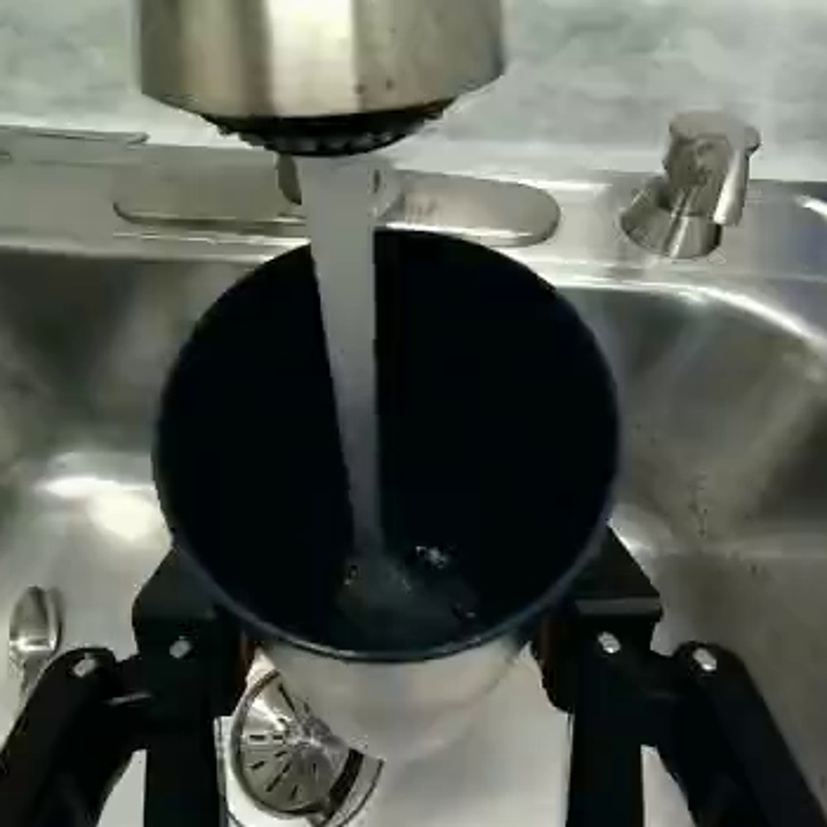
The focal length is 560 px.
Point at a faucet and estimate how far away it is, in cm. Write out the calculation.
Position in the image: (684, 206)
Opposite edges: (662, 167), (741, 210)
Apparent span = sqrt((741 - 662)**2 + (210 - 167)**2) = 90 px
Real span ~ 4.6 cm
Depth = focal length * real span / apparent span = 560 * 4.6 / 90 = 28.6 cm
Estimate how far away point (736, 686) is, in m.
0.112
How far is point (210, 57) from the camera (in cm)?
7.0
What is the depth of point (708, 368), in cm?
30.3
